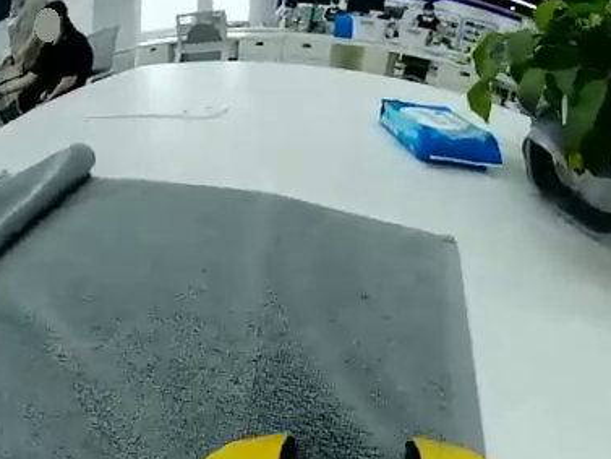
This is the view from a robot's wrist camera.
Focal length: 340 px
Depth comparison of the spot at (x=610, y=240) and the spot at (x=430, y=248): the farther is the spot at (x=610, y=240).
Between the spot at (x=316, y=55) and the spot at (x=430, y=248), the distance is 99.9 inches.
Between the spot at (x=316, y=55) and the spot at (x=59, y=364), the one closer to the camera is the spot at (x=59, y=364).
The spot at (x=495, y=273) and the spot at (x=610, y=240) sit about 8.0 inches from each other.
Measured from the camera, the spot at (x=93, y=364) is 5.3 inches away.
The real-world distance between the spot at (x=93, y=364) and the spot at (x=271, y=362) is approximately 3.5 inches.
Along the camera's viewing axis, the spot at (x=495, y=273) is 8.1 inches out.
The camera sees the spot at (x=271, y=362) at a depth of 5.6 inches.
